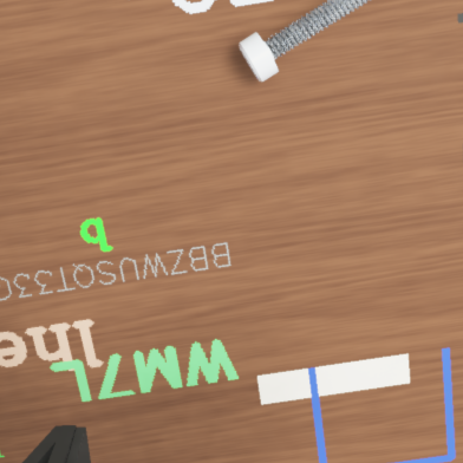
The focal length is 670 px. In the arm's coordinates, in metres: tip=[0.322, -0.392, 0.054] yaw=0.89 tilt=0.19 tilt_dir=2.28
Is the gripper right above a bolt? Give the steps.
Bolt: pixel (312, 24)
Spot straight below the gripper: (246, 275)
Gap right in the image ≈ 0.021 m
Gap up in the image ≈ 0.093 m
Image right, in the arm's axes = (cos(yaw), sin(yaw)) = (cos(0.89), sin(0.89)) = (0.629, 0.777)
Image up, in the arm's axes = (-sin(yaw), cos(yaw)) = (-0.777, 0.629)
Move = gap right × image right + gap up × image up = 0.021 × (0.629, 0.777) + 0.093 × (-0.777, 0.629) = (-0.059, 0.075) m
New position = tip + move = (0.322, -0.392) + (-0.059, 0.075) = (0.263, -0.317) m
Length of the move = √((-0.059)² + 0.075²) = 0.095 m
Lined up (within 0.02 m)? 0.095 ≥ 0.02, so no
